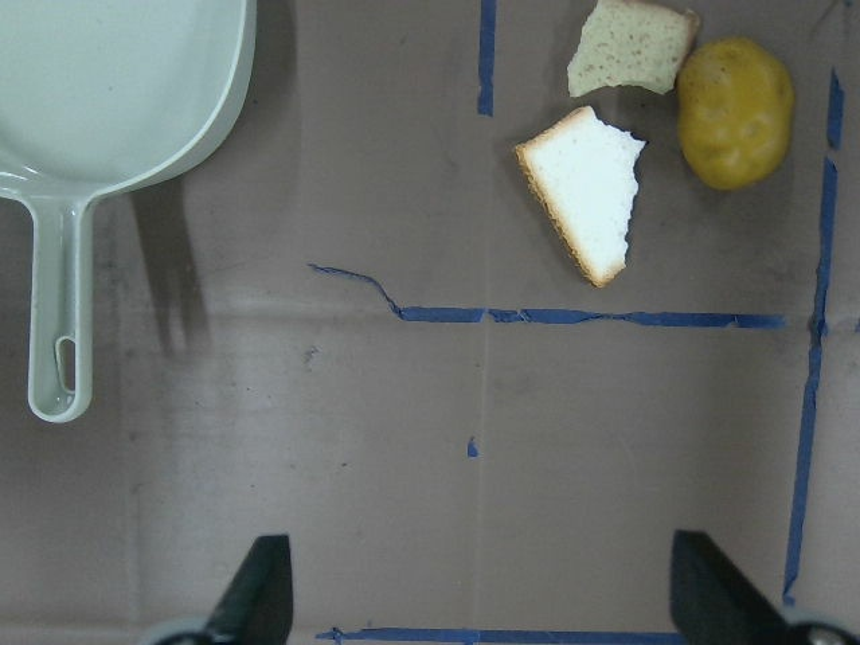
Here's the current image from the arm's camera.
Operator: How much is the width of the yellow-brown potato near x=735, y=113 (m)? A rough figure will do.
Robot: I'd say 0.07 metres.
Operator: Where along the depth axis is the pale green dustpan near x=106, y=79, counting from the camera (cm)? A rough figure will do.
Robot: 41 centimetres or so.
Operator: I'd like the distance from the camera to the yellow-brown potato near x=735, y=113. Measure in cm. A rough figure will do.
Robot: I'd estimate 38 centimetres.
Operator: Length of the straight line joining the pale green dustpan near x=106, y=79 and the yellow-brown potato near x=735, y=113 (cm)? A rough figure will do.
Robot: It comes to 40 centimetres.
